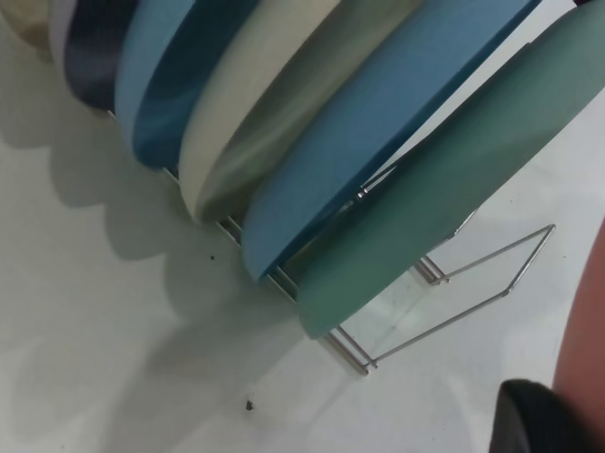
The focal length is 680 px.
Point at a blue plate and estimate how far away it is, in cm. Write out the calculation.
Location: (431, 55)
Edge pixels: (344, 88), (401, 143)
Size in pixels = sqrt((401 - 344)^2 + (143 - 88)^2) = 79 px
Real size ≈ 2.6 cm
Depth = focal length * real size / size in pixels = 680 * 2.6 / 79 = 22.4 cm
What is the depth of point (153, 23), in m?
0.223
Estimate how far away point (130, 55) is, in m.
0.236
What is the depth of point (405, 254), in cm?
24.3
